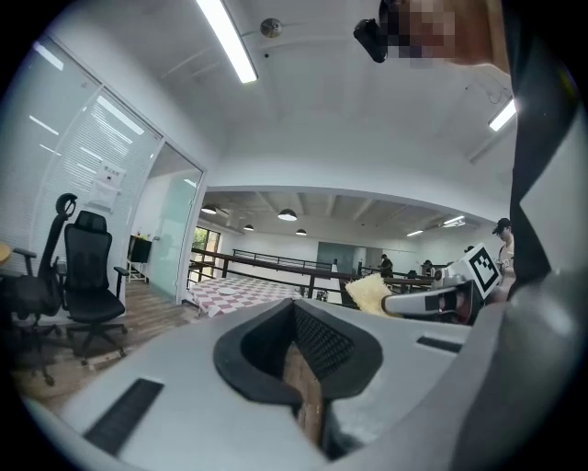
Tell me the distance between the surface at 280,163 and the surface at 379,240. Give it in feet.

approx. 20.7 ft

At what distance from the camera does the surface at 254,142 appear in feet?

approx. 7.3 ft

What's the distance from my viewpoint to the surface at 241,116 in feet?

approx. 6.9 ft

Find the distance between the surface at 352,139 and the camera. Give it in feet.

approx. 6.1 ft

